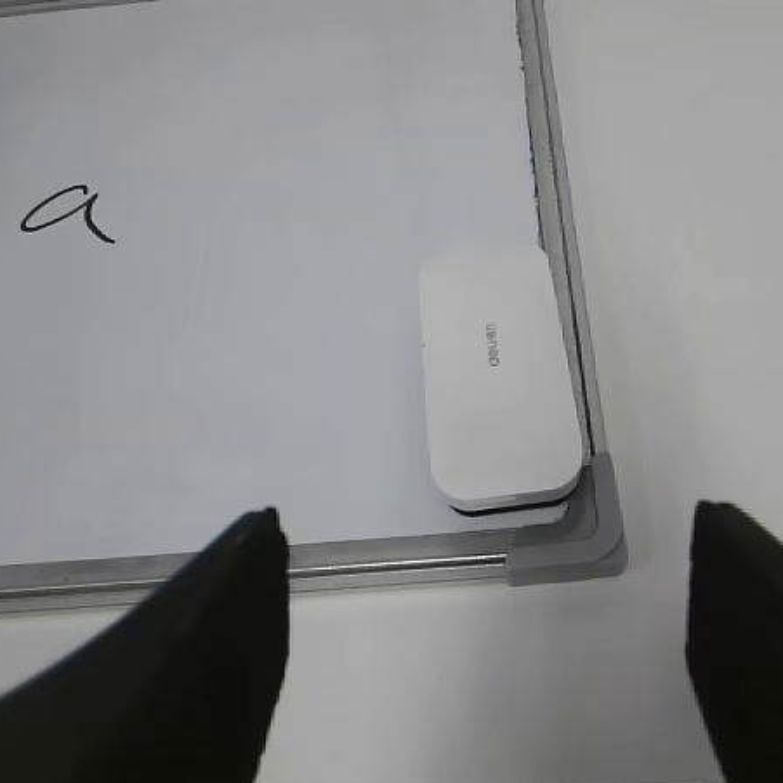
### Work out how far the eraser at x=492, y=375 is from the camera's viewpoint. Report lengths in centimeters.
35.0 cm

### How wide must the gripper open to fit around the eraser at x=492, y=375 (centimeters)?
5.9 cm

